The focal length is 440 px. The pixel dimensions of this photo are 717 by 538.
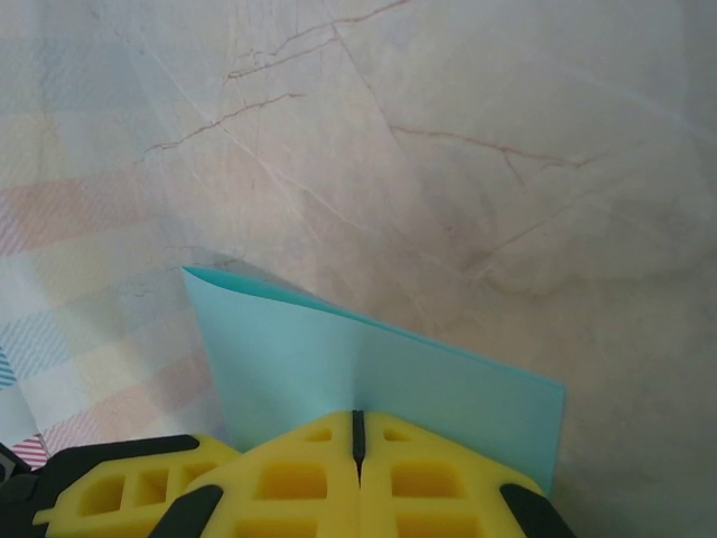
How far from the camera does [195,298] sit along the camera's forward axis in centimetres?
12.1

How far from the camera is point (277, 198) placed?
0.09 m

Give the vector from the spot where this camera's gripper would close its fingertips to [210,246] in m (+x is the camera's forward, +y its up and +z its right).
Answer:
(0.019, 0.041, -0.038)

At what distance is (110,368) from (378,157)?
0.695 ft

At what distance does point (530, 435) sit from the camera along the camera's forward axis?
0.07 m

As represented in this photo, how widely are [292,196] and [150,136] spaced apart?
54mm

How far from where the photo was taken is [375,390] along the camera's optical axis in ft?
0.28

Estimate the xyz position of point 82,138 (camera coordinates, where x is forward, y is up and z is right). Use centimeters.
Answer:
(14.4, 4.4, -8.9)

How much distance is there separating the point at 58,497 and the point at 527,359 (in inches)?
4.72

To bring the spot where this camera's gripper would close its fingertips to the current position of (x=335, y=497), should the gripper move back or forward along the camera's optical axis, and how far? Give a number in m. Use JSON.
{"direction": "back", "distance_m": 0.033}

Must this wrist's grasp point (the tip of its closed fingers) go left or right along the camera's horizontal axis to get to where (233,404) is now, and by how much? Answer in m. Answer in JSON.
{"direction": "left", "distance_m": 0.037}

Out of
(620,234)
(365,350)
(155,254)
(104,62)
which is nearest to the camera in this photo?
(620,234)

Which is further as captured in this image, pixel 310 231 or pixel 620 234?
pixel 310 231

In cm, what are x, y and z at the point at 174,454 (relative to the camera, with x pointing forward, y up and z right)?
(12.4, -5.2, -5.1)

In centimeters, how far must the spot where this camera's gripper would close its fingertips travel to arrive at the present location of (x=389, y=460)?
2.4

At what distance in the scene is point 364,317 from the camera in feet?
0.27

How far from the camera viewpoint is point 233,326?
0.372 ft

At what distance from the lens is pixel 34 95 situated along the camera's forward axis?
0.525 feet

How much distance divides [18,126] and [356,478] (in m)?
0.21

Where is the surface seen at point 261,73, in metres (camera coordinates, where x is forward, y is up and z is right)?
(0.078, 0.035, -0.016)

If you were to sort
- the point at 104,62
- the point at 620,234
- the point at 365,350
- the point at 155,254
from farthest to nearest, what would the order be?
the point at 155,254 > the point at 104,62 > the point at 365,350 > the point at 620,234

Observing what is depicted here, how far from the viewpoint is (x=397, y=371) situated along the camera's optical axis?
8.0 cm

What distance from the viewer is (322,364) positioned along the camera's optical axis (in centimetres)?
9.4

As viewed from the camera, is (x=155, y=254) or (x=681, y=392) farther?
(x=155, y=254)

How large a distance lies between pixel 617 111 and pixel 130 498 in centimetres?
13.0

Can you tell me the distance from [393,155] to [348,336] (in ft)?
0.12

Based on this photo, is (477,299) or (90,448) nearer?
(477,299)
